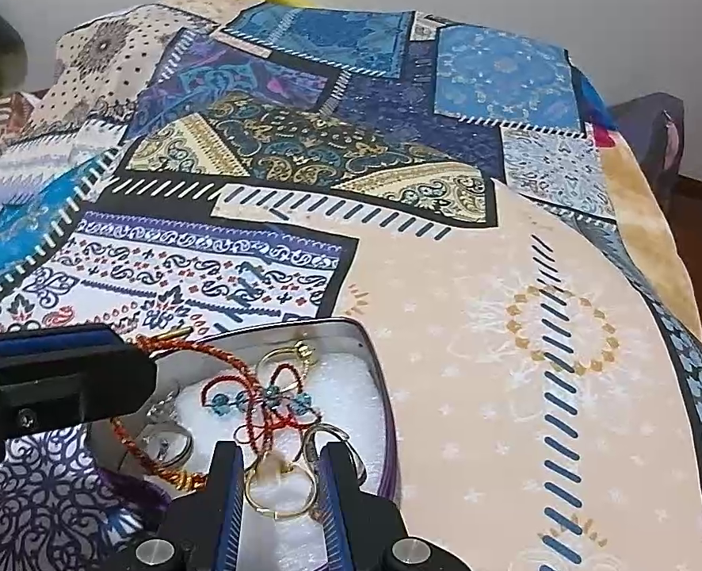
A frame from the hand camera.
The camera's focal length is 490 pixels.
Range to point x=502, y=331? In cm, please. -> Relative to the camera, point x=502, y=331 sits at a depth of 20.6 centimetres.
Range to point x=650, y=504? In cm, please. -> Relative to the camera, point x=650, y=504 sits at a depth of 13.7 centimetres.
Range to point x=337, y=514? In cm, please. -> Relative to the camera, point x=337, y=514 sits at a depth of 8.7 centimetres.
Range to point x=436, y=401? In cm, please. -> Relative to the camera, point x=436, y=401 sits at a depth of 18.0 centimetres.
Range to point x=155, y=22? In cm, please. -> Relative to the camera, point x=155, y=22 sits at a depth of 54.2 centimetres.
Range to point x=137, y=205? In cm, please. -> Relative to the camera, point x=137, y=205 sits at a depth of 28.1 centimetres.
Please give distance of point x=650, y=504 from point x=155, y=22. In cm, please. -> Point x=650, y=504 and point x=155, y=22 are 68.3 centimetres apart.
